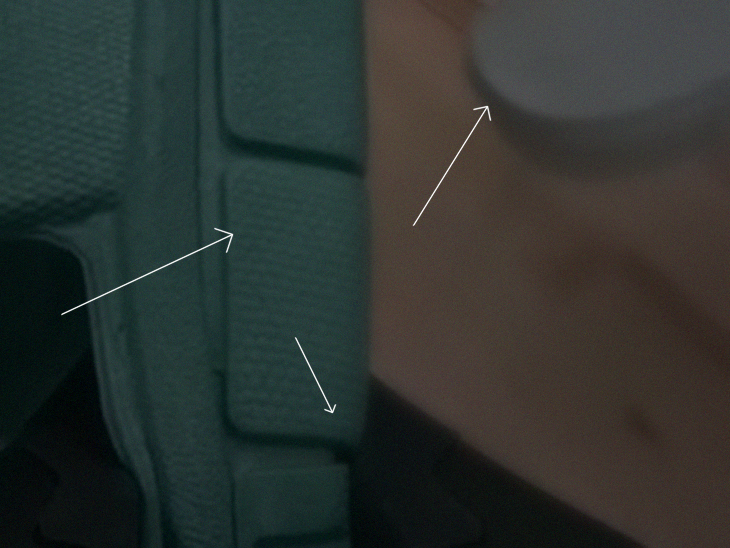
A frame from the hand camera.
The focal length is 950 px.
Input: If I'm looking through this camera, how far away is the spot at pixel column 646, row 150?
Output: Roughly 273mm from the viewpoint.
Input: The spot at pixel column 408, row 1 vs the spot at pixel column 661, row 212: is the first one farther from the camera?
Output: yes
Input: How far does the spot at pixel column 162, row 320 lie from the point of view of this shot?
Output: The spot at pixel column 162, row 320 sits about 75mm away.
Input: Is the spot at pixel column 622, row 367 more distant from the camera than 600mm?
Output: no
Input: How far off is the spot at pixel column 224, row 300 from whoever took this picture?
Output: 78mm or so.
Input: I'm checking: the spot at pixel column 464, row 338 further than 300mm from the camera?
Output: yes
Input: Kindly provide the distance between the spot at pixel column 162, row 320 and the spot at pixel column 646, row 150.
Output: Estimated: 220mm.
